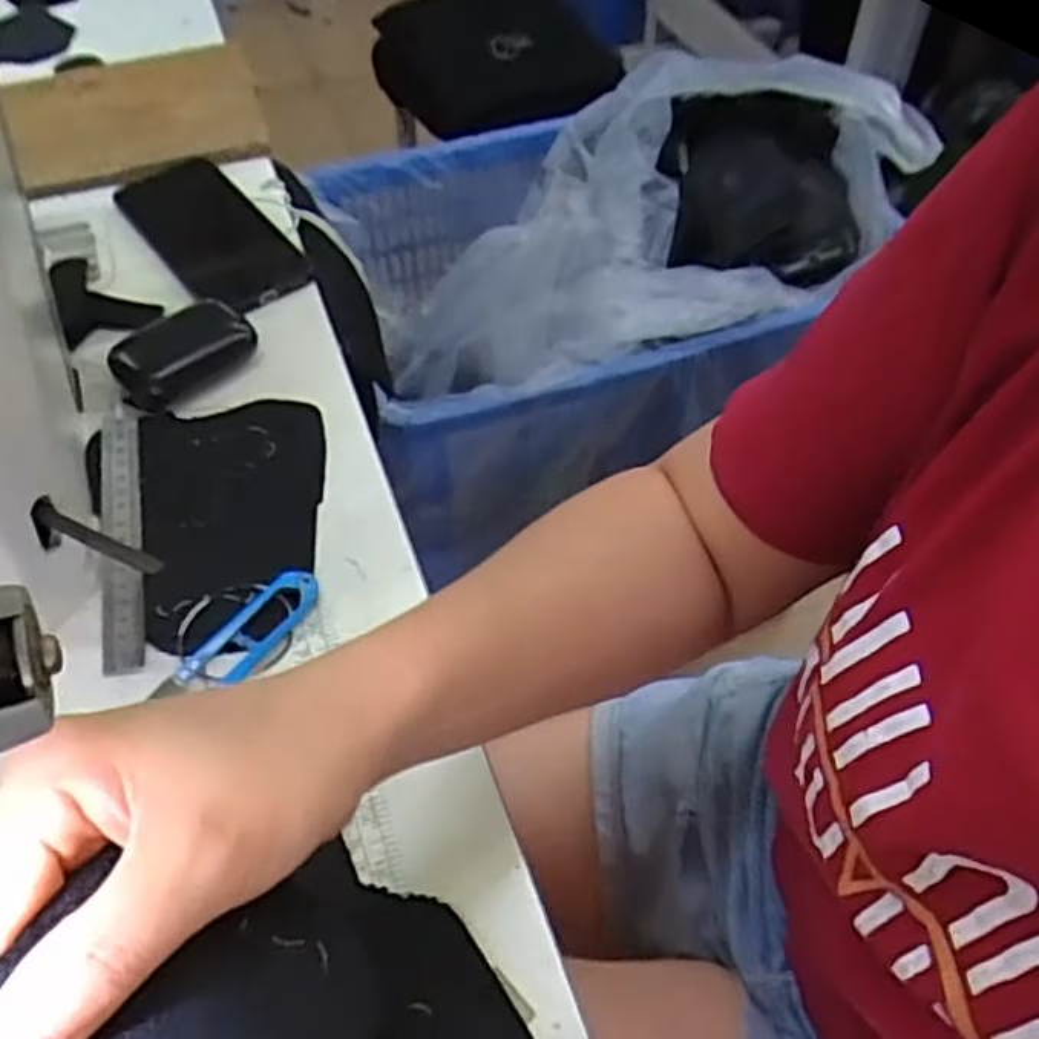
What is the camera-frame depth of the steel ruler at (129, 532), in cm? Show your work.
Edges: (118, 403), (124, 675)
Actual span across the view ~ 14.7 cm
Span in the image = sqrt((124 - 118)**2 + (675 - 403)**2) = 272 px
Focal length ~ 930 px
Depth = focal length * actual span / span in the image = 930 * 14.7 / 272 = 50.3 cm
